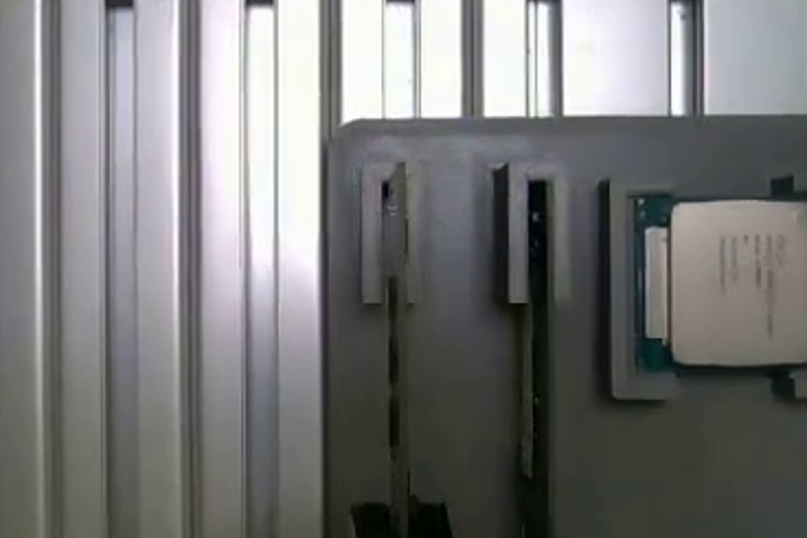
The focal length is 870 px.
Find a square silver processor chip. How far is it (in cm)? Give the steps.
Position in the image: (746, 258)
Edge pixels: (744, 200), (744, 365)
Size in the image = 365 − 200 = 165 px
True size ≈ 4.2 cm
Distance = focal length × true size / size in the image = 870 × 4.2 / 165 = 22.1 cm
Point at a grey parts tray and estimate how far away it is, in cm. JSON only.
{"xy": [740, 503], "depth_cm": 23.2}
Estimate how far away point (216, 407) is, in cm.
24.5
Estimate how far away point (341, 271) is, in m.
0.240
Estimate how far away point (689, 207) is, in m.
0.219
